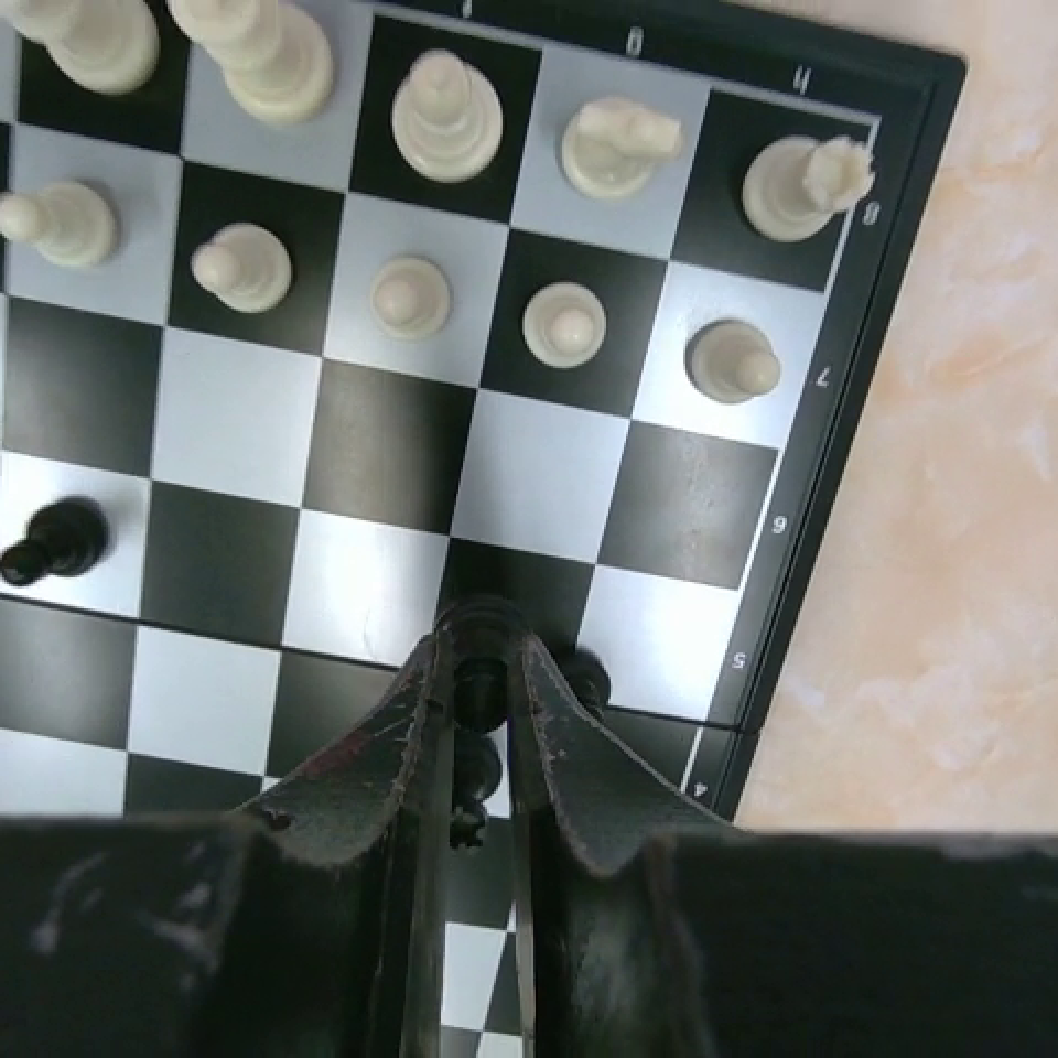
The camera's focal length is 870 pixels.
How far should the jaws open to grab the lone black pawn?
1.4 cm
